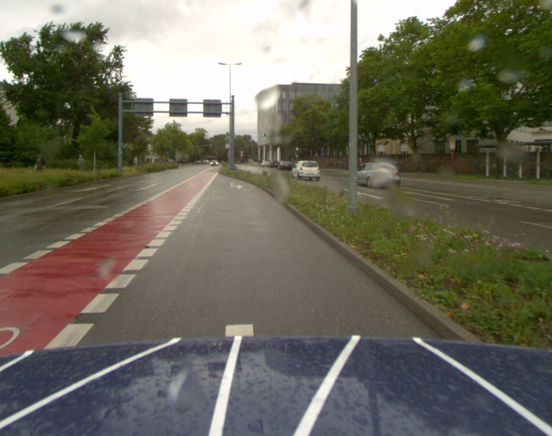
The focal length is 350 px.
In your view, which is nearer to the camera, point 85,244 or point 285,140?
point 85,244

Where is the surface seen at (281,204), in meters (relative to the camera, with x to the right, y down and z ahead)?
(0.12, -0.51, 12.24)

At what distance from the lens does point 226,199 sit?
14.2 meters

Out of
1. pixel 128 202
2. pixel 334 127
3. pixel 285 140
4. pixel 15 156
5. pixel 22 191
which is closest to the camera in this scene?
pixel 128 202

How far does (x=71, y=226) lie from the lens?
8836 mm

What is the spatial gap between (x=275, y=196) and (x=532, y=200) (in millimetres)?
11324

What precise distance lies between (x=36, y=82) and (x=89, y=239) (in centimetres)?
4534

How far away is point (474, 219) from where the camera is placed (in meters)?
10.2

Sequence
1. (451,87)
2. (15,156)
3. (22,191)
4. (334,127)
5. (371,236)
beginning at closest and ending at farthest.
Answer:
(371,236)
(22,191)
(15,156)
(451,87)
(334,127)

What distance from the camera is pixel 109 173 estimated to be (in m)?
26.5

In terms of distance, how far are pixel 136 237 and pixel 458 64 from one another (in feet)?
104

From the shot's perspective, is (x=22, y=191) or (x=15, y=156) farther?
(x=15, y=156)

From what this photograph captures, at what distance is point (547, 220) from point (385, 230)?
274 inches

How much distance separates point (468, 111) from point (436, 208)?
2095 centimetres

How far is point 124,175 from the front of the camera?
2996 cm

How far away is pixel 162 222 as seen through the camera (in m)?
9.25

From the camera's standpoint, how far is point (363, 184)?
24080 millimetres

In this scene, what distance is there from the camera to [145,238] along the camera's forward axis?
7509 millimetres

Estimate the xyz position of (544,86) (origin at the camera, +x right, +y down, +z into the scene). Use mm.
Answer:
(18911, -9498, 25823)

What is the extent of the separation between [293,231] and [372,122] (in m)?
37.5

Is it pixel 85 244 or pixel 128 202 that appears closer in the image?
pixel 85 244

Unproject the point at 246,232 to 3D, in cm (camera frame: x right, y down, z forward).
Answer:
(-72, 30, 806)

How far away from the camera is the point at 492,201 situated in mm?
15887
